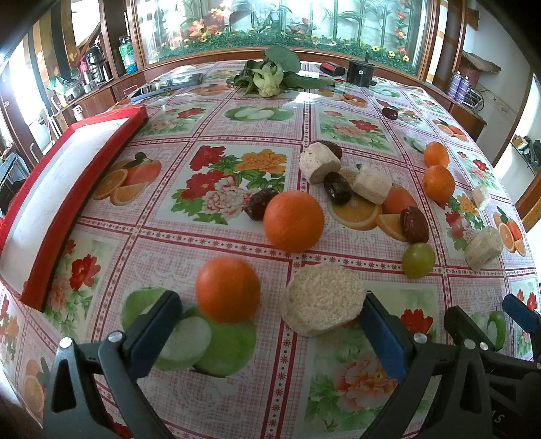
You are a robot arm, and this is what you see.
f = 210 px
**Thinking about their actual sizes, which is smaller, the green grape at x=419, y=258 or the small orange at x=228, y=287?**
green grape

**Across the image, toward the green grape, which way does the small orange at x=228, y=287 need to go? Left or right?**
right

